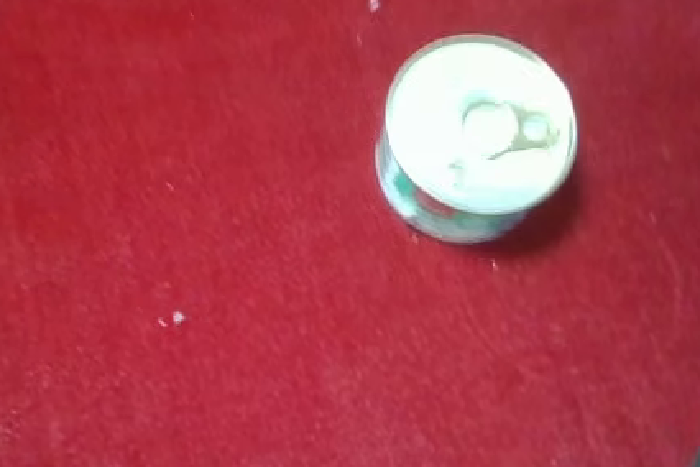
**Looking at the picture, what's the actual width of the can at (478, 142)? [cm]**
Roughly 7.2 cm

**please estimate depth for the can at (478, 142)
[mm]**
Roughly 340 mm

